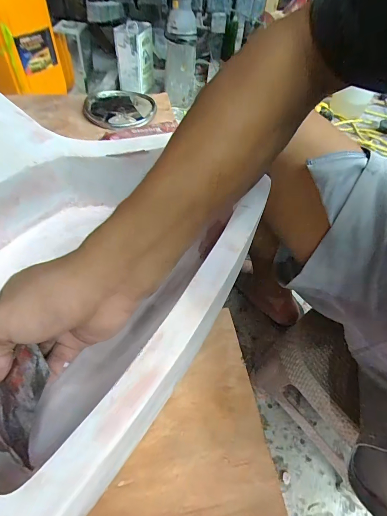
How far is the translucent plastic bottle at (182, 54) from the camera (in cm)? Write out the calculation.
Edges: (180, 0), (180, 108)
Actual span ≈ 44.1 cm
Span in the image = 108 − 0 = 108 px
Focal length ≈ 300 px
Distance from the camera = focal length × actual span / span in the image = 300 × 44.1 / 108 = 122.5 cm
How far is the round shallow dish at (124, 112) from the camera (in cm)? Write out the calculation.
Edges: (82, 109), (156, 109)
Actual span ≈ 16.2 cm
Span in the image = 156 − 82 = 74 px
Distance from the camera = focal length × actual span / span in the image = 300 × 16.2 / 74 = 65.7 cm
